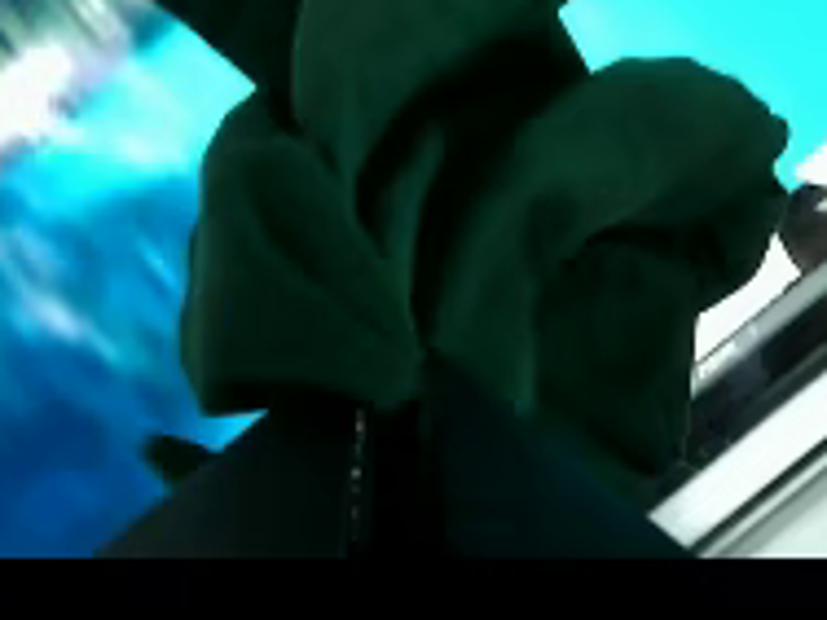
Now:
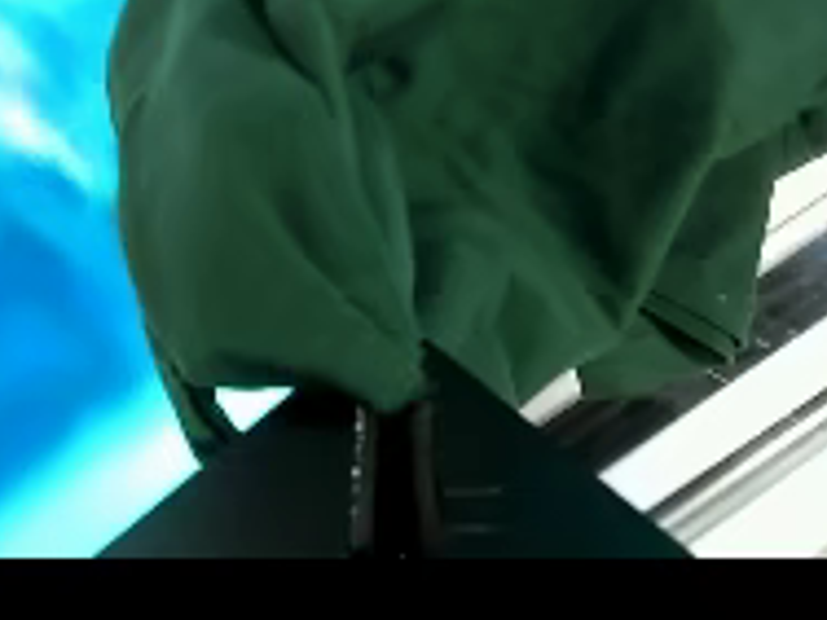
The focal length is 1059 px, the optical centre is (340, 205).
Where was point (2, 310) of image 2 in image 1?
[47, 468]
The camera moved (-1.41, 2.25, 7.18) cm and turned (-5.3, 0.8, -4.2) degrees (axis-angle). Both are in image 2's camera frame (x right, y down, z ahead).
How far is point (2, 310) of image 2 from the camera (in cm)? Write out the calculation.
Match in image 1: (47, 468)
Lens distortion: small
With the camera's turn undone = (47, 468) rotated by (5.3, -0.8, 4.2) degrees = (22, 345)
Disparity in y = 345 − 310 = 35 px
Pixels from centre = 345 − 205 = 140 px
Depth = (focal length × move down − pixels from centre × move ahead) / disparity = (1059 × 2.25 − 140 × 7.18) / 35 = (2382.75 − 1005.2) / 35 = 1377.55 / 35 = 39.4 cm
